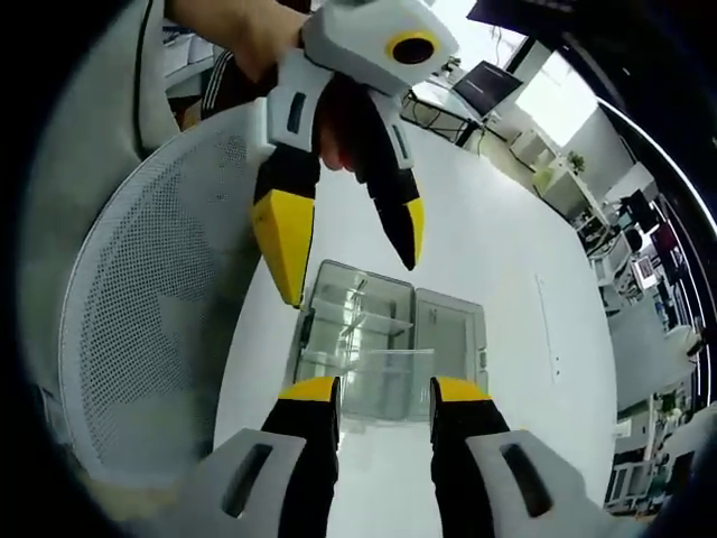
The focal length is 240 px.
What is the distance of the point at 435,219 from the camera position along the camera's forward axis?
44.5cm

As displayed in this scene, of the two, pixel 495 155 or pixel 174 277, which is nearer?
pixel 174 277

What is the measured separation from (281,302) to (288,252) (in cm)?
20.3

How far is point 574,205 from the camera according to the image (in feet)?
9.30

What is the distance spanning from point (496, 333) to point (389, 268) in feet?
0.72

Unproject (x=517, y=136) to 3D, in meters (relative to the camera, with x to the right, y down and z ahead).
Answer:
(2.688, -2.644, 3.407)

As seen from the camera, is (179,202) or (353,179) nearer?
(179,202)

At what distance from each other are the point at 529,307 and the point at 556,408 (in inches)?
9.53

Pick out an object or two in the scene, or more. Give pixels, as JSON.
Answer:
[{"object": "open clear plastic compartment box", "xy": [356, 336]}, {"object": "clear flat plastic divider", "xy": [370, 376]}]

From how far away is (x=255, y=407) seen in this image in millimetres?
198

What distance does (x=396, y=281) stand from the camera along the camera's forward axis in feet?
0.93

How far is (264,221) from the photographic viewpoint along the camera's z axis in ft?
0.27

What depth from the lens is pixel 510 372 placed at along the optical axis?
1.099ft

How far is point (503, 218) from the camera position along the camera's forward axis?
572 mm

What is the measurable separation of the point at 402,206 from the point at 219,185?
0.22 m

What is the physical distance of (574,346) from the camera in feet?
1.47

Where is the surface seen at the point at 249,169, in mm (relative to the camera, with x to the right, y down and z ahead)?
(-168, -136, 256)

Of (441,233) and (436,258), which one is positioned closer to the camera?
(436,258)
